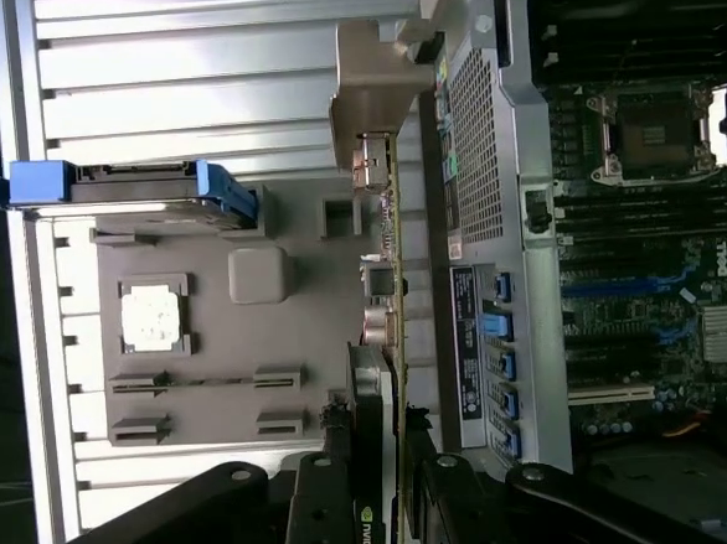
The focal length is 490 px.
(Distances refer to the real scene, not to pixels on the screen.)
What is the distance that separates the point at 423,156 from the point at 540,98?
15.2 cm

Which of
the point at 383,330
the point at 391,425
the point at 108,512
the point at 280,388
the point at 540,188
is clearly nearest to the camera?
the point at 391,425

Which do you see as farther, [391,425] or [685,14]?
[685,14]

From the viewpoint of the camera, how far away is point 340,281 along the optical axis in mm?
390

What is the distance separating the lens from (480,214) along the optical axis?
296mm

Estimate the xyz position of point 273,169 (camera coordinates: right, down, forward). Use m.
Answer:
(-0.072, -0.083, 0.393)

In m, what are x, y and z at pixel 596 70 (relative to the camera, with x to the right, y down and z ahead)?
(0.179, -0.156, 0.381)

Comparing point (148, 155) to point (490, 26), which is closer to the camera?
point (490, 26)

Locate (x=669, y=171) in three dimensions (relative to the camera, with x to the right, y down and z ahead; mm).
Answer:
(237, -78, 384)

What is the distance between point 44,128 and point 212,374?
0.798ft

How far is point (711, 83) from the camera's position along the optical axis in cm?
38.4

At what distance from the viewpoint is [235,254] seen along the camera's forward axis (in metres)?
0.25

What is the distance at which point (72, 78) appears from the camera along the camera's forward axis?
1.269ft

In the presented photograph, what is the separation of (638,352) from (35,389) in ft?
1.59

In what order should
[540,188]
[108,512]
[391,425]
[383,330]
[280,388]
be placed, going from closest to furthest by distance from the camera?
[391,425]
[383,330]
[540,188]
[280,388]
[108,512]

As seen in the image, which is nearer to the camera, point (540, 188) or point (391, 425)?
point (391, 425)

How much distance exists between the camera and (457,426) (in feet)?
1.25

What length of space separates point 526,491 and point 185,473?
0.37m

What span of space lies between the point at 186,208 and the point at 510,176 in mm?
161

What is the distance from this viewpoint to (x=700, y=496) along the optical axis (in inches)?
11.74

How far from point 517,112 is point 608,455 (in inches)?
10.70

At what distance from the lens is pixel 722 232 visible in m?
0.39

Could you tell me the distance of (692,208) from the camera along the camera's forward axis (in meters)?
0.39
